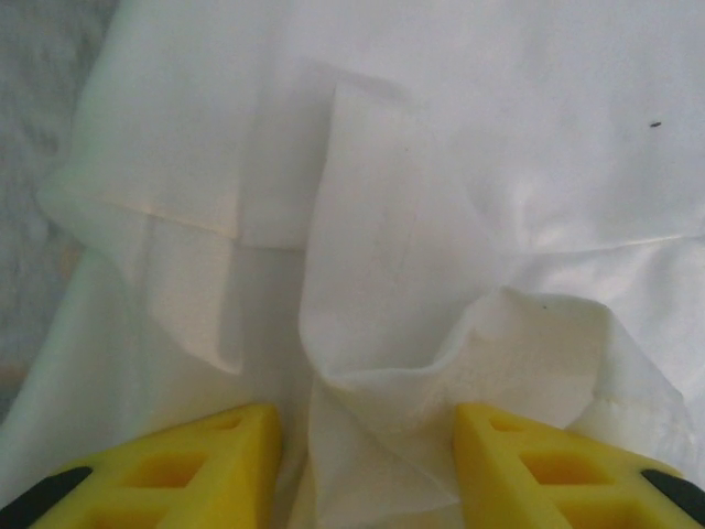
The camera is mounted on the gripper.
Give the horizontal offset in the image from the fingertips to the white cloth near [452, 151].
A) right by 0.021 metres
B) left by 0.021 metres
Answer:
A
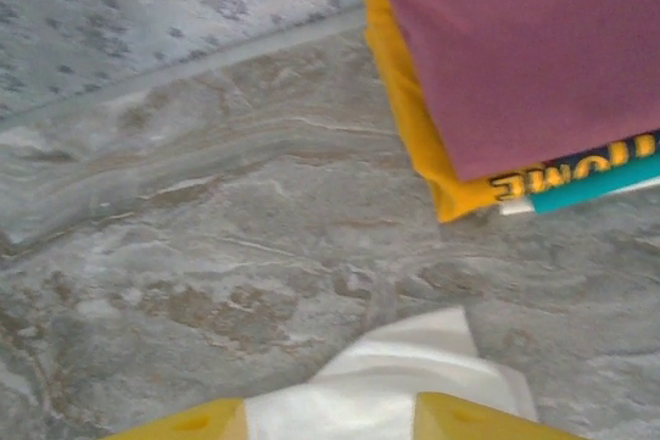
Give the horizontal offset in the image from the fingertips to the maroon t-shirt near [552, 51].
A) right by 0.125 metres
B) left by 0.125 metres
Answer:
A
